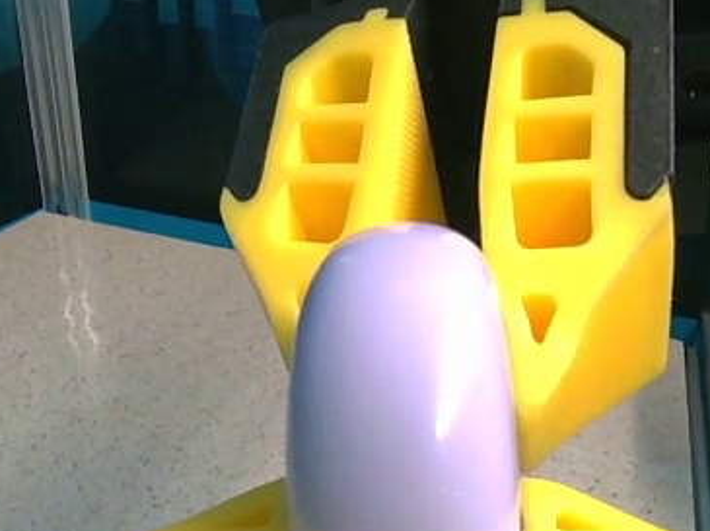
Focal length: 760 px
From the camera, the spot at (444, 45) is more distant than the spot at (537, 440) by 5.0cm.
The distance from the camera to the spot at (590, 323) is 9.0cm.
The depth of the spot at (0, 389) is 58.4cm.
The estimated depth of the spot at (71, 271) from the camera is 75.6cm.
